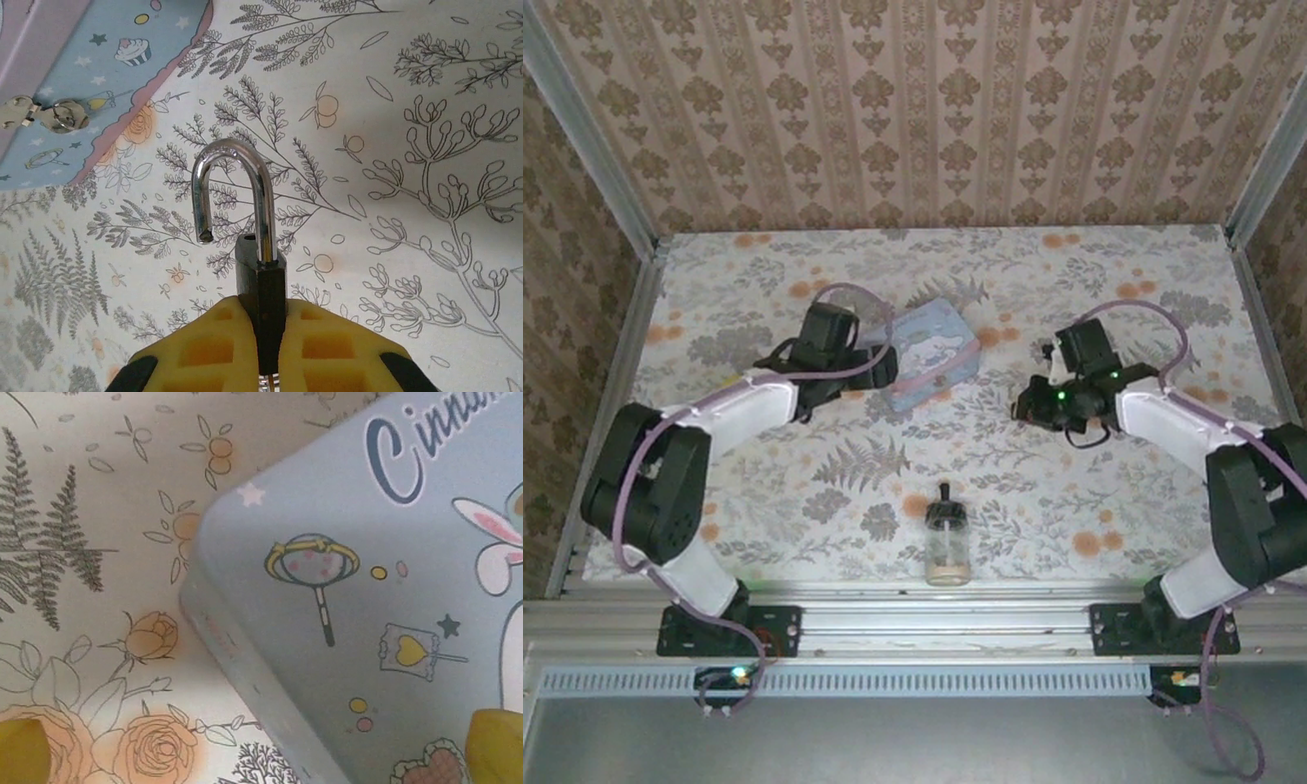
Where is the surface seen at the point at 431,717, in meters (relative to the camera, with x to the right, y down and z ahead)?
(0.038, 0.029, 0.106)

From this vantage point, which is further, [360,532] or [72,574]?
[72,574]

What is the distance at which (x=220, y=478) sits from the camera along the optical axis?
0.185 metres

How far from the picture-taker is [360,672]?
10.3 cm

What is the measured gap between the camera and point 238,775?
6.47 inches

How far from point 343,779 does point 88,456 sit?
0.144 metres

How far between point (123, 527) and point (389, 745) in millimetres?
120

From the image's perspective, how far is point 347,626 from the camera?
0.343 feet

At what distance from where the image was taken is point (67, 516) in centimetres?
16.7

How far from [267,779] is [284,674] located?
0.084m

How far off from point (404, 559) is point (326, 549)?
2.0 centimetres

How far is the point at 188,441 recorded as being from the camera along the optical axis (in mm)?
185

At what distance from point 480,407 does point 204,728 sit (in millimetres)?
135

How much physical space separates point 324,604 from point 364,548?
0.058 feet

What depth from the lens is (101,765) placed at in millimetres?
154

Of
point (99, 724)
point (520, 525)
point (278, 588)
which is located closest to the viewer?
point (278, 588)

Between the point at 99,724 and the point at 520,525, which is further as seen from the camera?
the point at 99,724

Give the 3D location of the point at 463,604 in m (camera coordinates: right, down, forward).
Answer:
(0.049, 0.004, 0.114)

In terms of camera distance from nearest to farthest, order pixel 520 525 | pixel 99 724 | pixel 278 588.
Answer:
pixel 278 588
pixel 520 525
pixel 99 724

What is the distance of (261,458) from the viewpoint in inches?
7.53

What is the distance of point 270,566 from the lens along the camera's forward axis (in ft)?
0.337

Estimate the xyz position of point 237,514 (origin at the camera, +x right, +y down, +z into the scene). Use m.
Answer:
(-0.006, -0.017, 0.103)

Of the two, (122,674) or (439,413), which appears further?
(122,674)
